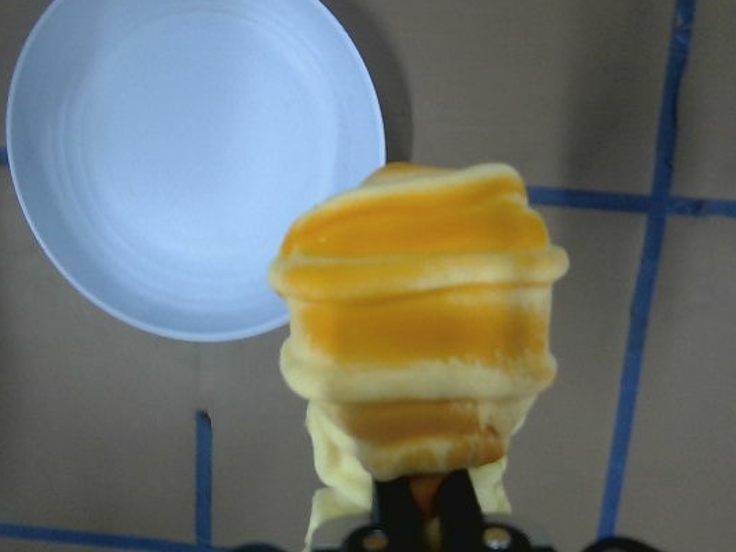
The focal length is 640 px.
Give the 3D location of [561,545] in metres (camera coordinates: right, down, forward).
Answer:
(0.117, 0.163, 0.388)

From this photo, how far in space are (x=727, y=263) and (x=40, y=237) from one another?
14.56 inches

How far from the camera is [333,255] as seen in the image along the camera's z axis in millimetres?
142

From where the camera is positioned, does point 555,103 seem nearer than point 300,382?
No

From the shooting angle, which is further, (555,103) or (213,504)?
(213,504)

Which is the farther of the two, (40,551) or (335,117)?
(40,551)

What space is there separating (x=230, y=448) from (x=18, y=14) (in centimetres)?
27.5

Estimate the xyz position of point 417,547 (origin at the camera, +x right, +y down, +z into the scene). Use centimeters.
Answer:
(0.9, 4.8, 11.4)

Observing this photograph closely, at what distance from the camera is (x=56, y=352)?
0.387 meters

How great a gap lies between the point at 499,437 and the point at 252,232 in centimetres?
24.0

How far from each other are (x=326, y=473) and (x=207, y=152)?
0.786 ft

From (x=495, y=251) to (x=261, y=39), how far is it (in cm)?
24.0

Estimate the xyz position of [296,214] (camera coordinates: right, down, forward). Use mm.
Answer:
(-40, -34, 354)

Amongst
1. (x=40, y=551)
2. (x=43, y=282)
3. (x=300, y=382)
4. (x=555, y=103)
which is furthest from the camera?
(x=40, y=551)

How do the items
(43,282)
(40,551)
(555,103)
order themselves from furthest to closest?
1. (40,551)
2. (43,282)
3. (555,103)

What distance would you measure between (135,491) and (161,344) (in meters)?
0.099

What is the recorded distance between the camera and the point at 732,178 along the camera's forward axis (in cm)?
33.2

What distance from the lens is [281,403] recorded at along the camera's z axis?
38.3cm

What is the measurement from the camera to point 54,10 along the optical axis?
0.316 metres

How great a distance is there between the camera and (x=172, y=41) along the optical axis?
0.338 meters

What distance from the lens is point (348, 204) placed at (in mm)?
145

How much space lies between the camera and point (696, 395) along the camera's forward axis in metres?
0.361

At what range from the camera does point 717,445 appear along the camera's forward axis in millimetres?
366
